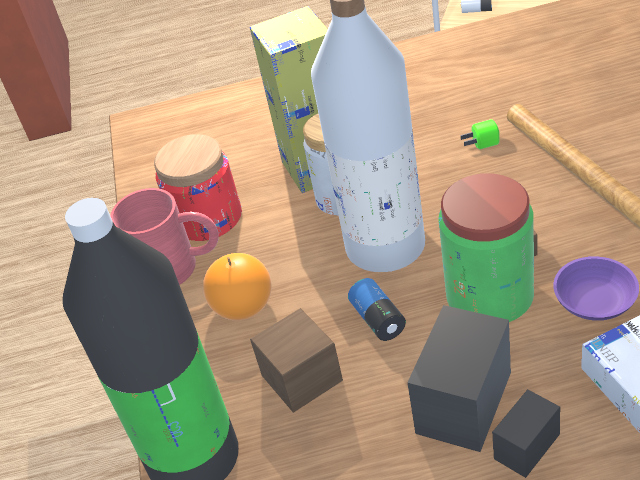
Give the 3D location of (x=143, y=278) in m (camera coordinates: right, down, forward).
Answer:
(-0.131, 0.028, 0.726)

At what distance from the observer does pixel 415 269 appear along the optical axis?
3.409ft

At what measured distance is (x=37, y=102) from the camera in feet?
7.697

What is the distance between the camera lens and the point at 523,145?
3.788 feet

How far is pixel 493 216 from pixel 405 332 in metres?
0.162

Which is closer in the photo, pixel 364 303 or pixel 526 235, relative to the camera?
pixel 526 235

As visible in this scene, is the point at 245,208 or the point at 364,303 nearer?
the point at 364,303

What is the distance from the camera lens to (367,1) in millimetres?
2635

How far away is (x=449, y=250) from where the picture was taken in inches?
36.11

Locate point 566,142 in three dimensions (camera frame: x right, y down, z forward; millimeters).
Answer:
(278, -110, 1108)

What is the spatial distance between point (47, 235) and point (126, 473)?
26.95 inches

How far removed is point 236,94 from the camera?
132.2cm

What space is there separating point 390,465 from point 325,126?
1.050ft

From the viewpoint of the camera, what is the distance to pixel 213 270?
0.998 meters

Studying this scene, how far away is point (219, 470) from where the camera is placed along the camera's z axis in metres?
0.879

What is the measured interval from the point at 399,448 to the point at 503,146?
431 mm

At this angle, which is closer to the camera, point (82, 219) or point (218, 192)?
point (82, 219)
